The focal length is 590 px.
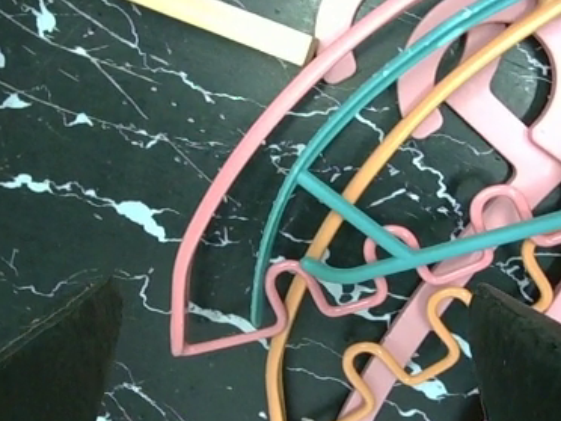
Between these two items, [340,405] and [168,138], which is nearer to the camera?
[168,138]

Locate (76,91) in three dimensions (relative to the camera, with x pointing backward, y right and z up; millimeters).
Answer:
(-278, -95, 55)

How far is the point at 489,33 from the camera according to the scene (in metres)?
0.239

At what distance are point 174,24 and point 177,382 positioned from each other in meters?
0.177

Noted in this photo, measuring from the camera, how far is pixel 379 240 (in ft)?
0.788

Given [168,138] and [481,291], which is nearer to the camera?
[481,291]

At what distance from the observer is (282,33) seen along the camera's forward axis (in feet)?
0.756

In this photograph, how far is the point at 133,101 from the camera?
0.276 meters

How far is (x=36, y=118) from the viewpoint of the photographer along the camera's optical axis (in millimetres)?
284

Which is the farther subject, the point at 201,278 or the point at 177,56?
the point at 201,278

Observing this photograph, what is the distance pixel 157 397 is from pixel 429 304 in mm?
152

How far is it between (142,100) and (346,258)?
120 millimetres

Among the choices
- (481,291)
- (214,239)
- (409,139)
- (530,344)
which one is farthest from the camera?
(214,239)

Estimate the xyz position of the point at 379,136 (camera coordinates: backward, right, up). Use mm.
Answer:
(-263, 44, 33)

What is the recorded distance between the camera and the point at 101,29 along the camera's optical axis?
27.0cm

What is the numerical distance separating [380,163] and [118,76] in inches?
4.98

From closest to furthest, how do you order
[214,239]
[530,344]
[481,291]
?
[530,344], [481,291], [214,239]

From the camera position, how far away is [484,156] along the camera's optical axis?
25.9 cm

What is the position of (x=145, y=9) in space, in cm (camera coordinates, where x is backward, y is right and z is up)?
(-26.5, -6.0, 8.9)

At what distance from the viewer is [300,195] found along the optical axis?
0.902 feet

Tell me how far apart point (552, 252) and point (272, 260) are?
129mm

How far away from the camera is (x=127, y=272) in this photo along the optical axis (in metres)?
0.296

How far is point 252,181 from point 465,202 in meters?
0.098
